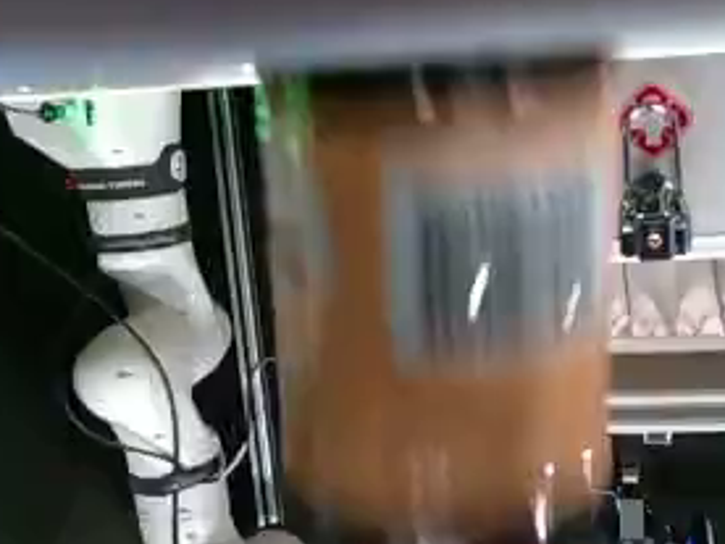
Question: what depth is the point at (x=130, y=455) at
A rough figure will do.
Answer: 1.24 meters.

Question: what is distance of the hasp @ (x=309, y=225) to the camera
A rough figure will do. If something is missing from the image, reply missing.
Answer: missing

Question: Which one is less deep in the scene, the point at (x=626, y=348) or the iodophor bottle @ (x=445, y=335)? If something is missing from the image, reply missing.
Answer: I'd say the iodophor bottle @ (x=445, y=335).

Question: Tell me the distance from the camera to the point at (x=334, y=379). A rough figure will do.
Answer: 0.12 meters from the camera.

